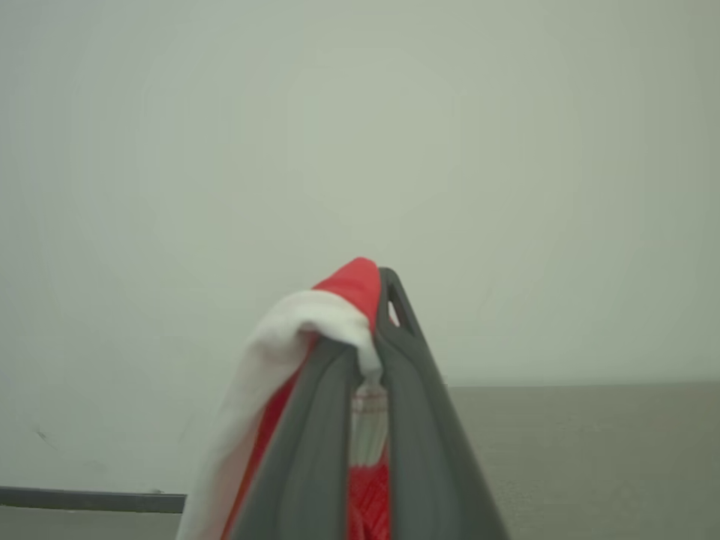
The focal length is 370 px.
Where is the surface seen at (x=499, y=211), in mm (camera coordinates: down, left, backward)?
(-83, -199, -522)

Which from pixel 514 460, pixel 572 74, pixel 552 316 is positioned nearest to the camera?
pixel 514 460

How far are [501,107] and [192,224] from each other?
0.45m

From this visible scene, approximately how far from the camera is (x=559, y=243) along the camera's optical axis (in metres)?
0.54

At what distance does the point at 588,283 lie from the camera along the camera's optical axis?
1.844 feet

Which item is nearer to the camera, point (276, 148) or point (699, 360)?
point (276, 148)

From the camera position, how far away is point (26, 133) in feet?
1.54

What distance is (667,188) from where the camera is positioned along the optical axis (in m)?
0.52

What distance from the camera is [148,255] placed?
1.753 ft

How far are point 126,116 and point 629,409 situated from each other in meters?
0.75

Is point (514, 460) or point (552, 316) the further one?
point (552, 316)

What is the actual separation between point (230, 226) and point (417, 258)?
0.27m

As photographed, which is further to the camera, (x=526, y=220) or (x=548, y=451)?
(x=526, y=220)

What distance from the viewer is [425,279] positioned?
557 mm

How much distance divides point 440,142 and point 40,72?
52.4 centimetres

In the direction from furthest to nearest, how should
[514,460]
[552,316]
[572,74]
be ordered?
1. [552,316]
2. [572,74]
3. [514,460]

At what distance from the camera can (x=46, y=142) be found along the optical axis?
476mm

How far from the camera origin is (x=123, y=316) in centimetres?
56.7

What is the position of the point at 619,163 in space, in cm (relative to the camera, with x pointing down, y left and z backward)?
(-14.6, -35.4, -50.1)

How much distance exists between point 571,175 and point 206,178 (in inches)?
19.68

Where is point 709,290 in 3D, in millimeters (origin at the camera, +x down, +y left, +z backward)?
(33, -552, -573)

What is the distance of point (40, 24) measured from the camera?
16.89 inches

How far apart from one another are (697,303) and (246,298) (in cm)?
71.0
